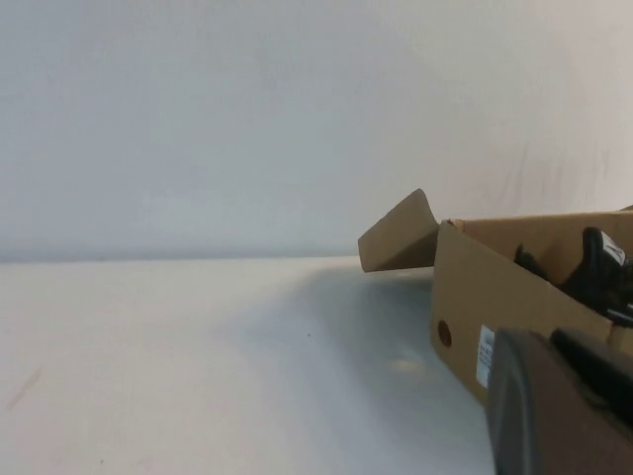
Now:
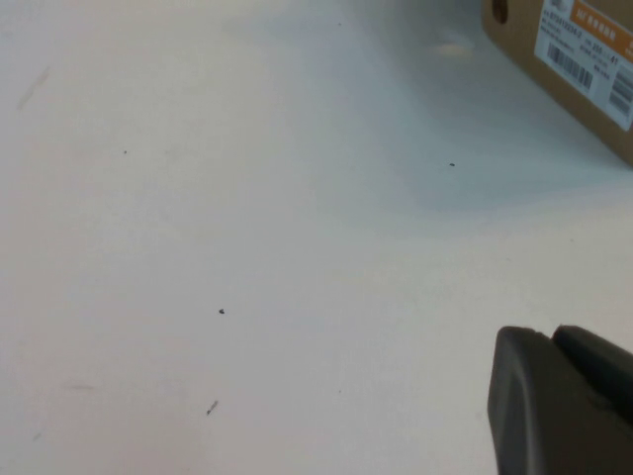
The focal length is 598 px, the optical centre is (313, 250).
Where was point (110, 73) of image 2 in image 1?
[98, 375]
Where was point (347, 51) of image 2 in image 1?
[315, 361]
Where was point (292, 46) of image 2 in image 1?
[266, 352]
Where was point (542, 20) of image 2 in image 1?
[480, 353]
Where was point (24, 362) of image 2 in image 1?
out of view
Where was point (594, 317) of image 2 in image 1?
out of view
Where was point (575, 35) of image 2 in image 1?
hidden
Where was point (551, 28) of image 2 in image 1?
[487, 360]
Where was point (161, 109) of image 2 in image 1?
[141, 414]
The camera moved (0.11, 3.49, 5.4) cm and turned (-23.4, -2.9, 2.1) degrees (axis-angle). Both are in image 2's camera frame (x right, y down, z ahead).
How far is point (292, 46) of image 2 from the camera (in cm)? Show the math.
Match in image 1: (266, 352)
Lens distortion: small
Corrected for the turn = (266, 352) rotated by (23.4, 2.9, -2.1) degrees = (296, 105)
Shift in y = 105 - 46 = 59 px
Pixels from centre = 105 - 250 = -145 px
Depth = (focal length * move down - pixels from centre * move ahead) / shift = (598 * 3.49 - (-145) * 5.4) / 59 = (2087.02 - (-783)) / 59 = 2870.02 / 59 = 48.6 cm
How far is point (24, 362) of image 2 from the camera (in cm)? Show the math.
Match in image 1: out of view, so can't triangulate
Depth by eye: about 27.0 cm
